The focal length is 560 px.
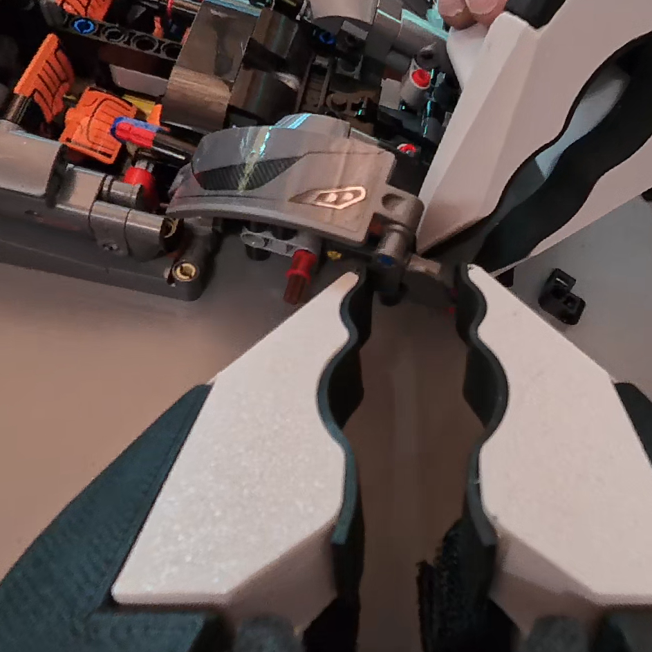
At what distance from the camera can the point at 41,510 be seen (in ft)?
0.489

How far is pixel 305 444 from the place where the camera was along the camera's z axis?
8.4 cm

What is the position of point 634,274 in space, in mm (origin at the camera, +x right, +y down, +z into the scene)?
(122, -20, 200)

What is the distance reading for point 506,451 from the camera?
0.253 ft

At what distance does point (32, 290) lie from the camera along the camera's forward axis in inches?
6.78

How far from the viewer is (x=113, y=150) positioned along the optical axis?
164mm

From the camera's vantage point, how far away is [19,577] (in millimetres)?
71

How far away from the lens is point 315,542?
0.069 m

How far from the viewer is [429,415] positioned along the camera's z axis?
0.168 meters

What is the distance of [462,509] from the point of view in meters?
0.157

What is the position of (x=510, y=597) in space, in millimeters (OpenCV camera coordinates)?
(24, 35, 67)

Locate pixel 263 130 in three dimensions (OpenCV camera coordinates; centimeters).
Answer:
(-1.2, -4.4, 13.2)
